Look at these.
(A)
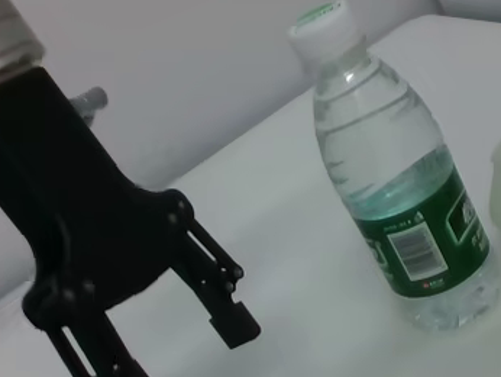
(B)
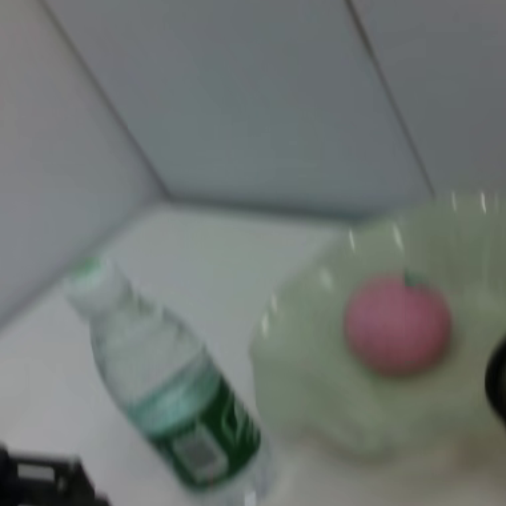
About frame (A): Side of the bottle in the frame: right.
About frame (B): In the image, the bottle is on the left.
